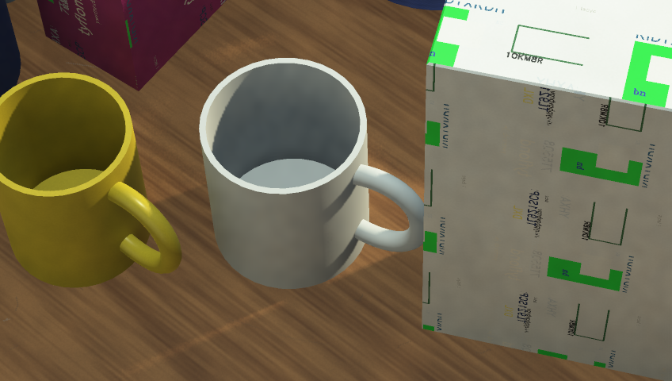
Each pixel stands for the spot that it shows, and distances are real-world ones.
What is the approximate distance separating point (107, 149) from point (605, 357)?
0.862 feet

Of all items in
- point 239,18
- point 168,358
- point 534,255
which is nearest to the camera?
point 534,255

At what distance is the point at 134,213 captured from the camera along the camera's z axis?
86.4 centimetres

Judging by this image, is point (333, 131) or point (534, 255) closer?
point (534, 255)

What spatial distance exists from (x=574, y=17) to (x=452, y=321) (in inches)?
7.84

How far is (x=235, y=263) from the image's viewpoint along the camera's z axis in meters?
0.92

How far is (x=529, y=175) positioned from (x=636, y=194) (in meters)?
0.04

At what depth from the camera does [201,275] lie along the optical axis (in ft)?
3.03

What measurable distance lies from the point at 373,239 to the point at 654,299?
0.478ft

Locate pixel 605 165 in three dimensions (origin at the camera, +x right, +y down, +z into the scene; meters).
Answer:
(0.107, -0.010, 0.756)

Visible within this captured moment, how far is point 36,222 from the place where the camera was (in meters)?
0.88

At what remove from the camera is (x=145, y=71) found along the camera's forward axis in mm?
980

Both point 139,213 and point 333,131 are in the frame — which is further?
point 333,131

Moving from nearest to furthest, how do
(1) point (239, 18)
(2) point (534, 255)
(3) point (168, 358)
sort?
(2) point (534, 255)
(3) point (168, 358)
(1) point (239, 18)

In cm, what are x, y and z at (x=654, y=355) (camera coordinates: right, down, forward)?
(14.6, 7.5, 86.6)

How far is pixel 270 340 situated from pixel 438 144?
17.2 centimetres

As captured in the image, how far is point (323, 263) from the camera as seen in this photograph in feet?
2.97

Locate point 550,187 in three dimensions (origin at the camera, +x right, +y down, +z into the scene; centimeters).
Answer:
(8.8, -0.1, 77.8)

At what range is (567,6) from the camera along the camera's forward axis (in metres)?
0.74

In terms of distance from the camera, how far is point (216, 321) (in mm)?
908

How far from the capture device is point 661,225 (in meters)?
0.78

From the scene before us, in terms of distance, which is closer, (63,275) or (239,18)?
(63,275)

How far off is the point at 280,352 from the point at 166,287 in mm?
66
